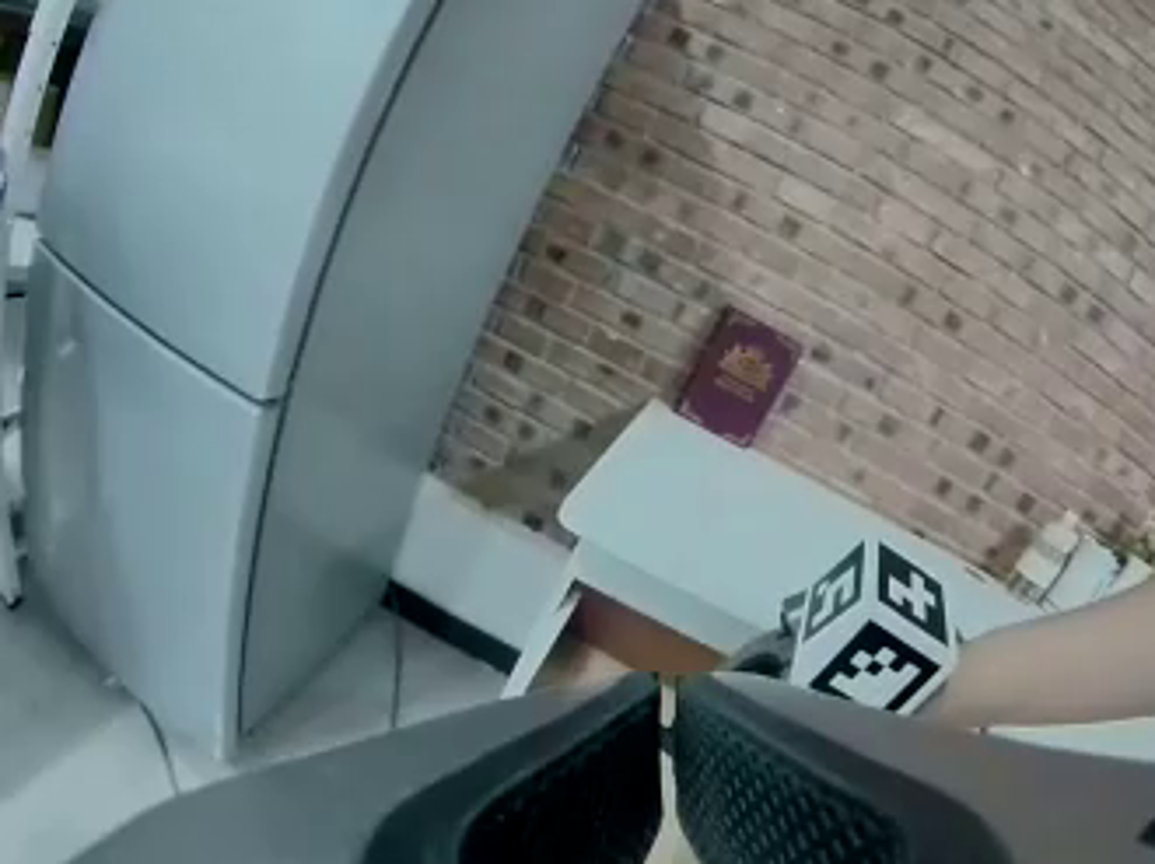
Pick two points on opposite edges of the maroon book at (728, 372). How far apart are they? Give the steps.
True size ≈ 15.9 cm
Edge pixels: (697, 355), (774, 397)
Size in pixels = sqrt((774 - 697)^2 + (397 - 355)^2) = 88 px
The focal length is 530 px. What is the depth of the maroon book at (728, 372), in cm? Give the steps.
Distance = focal length * true size / size in pixels = 530 * 15.9 / 88 = 95.8 cm
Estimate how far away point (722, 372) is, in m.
0.948
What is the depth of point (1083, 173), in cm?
83.1
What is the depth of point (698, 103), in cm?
89.3
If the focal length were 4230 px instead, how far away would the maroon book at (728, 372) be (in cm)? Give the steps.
Distance = focal length * true size / size in pixels = 4230 * 15.9 / 88 = 764.3 cm
